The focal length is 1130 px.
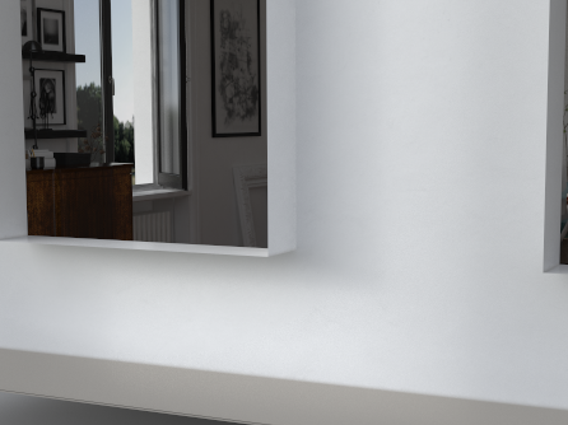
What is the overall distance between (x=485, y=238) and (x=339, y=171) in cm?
77

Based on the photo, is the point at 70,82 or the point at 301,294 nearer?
the point at 301,294

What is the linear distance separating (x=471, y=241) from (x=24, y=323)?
262 centimetres

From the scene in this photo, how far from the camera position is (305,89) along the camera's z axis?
539cm

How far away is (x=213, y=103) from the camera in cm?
993

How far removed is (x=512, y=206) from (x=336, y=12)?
1.22 m

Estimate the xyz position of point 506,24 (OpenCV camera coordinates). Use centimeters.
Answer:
(97, -82, 493)

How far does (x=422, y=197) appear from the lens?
5.16m

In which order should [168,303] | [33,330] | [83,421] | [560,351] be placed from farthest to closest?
1. [83,421]
2. [33,330]
3. [168,303]
4. [560,351]

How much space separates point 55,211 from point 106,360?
1328 millimetres

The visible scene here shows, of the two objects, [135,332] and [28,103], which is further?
[28,103]

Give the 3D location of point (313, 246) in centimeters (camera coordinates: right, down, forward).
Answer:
(14, 16, 543)

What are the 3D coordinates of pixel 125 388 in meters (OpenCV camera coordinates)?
(-0.84, 0.94, 5.99)

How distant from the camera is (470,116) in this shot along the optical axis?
503cm

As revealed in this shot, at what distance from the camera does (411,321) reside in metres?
5.23

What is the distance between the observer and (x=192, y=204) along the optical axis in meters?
9.68

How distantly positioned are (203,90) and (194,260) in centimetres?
427

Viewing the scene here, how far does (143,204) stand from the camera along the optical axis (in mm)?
9714

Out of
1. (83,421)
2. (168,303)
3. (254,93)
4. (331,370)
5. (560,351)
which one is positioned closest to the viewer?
(560,351)

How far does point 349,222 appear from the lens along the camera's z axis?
17.5 feet

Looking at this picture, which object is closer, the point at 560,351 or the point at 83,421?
the point at 560,351

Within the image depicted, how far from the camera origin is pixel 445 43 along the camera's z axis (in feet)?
16.6

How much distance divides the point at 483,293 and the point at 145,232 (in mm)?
4682
